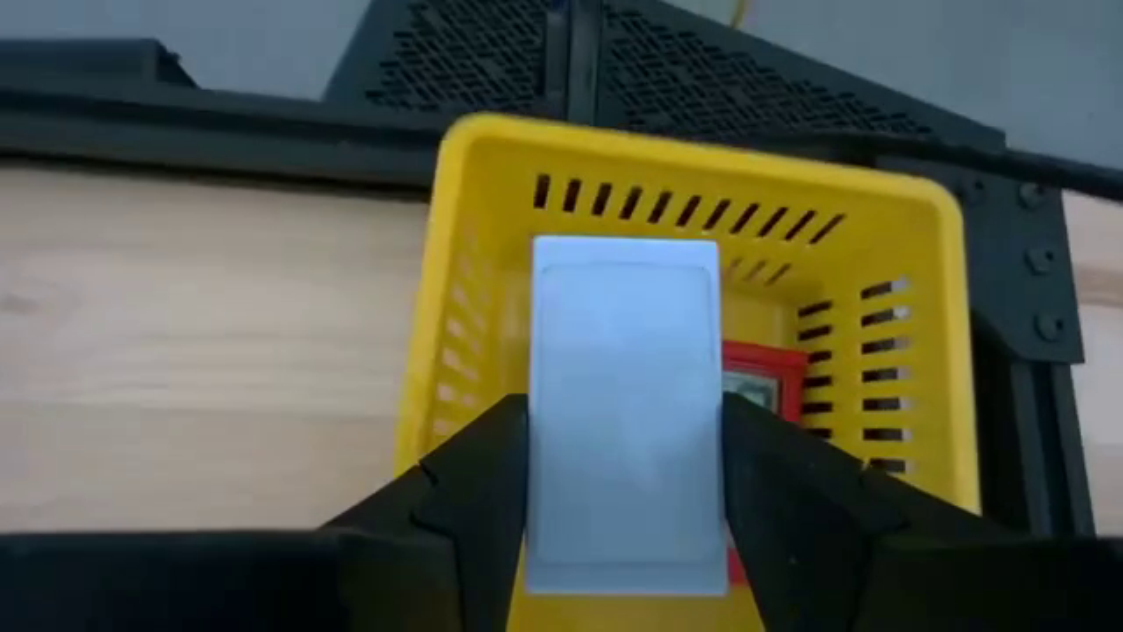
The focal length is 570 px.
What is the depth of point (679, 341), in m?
0.100
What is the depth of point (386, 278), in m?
0.172
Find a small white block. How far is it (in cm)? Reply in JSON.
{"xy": [625, 517], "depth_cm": 9.4}
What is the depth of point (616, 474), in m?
0.095
